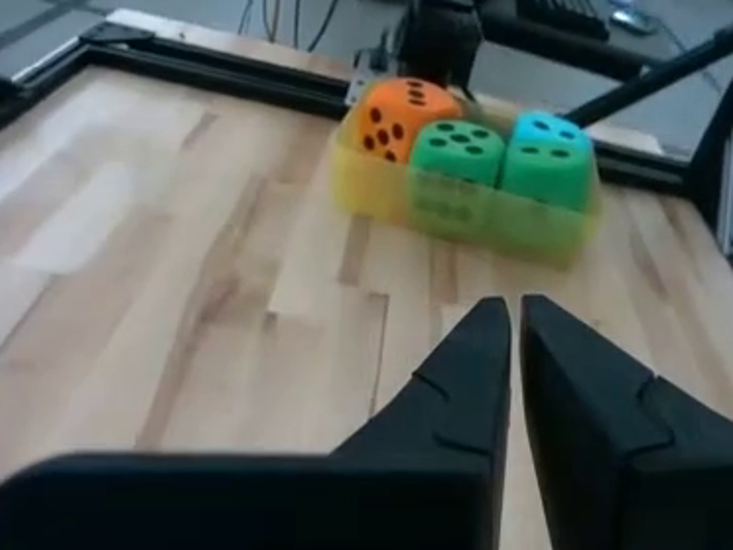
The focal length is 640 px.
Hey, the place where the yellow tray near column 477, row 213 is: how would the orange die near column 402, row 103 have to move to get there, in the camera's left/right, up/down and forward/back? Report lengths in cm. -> 7.2 cm to the right; 10.7 cm down; 5.2 cm back
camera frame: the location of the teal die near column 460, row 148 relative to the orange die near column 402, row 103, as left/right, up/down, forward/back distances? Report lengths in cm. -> 5.6 cm to the right; 5.0 cm down; 5.7 cm back
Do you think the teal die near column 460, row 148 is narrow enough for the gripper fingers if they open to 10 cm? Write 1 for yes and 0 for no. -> 1
